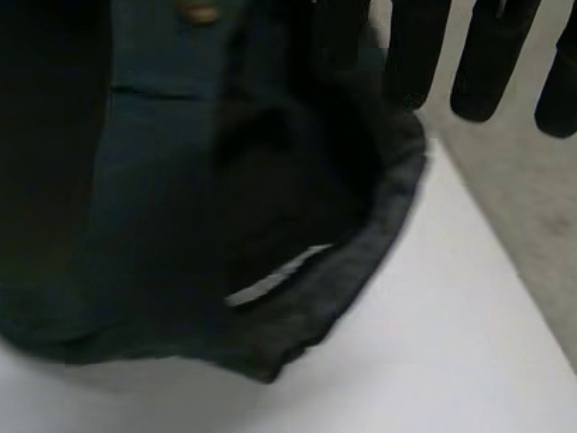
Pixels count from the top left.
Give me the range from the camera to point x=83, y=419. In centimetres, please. 22.2 cm.
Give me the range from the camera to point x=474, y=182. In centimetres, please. 70.1 cm.
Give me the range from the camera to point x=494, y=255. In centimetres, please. 63.5 cm.
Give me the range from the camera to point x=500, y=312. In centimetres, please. 55.0 cm.
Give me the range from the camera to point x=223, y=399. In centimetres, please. 27.0 cm.
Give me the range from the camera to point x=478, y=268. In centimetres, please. 57.6 cm.
